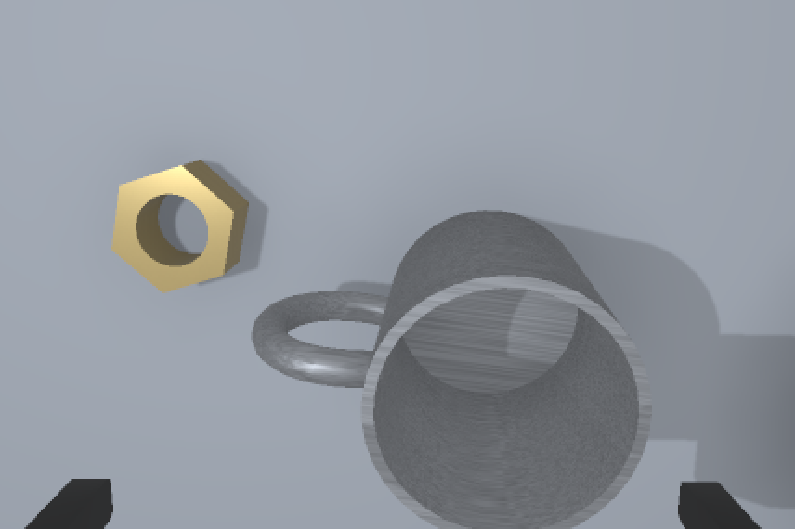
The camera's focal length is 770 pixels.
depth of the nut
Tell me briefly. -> 26.7 cm or so.
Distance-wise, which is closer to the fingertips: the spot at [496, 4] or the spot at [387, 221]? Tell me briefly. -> That would be the spot at [387, 221].
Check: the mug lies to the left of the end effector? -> no
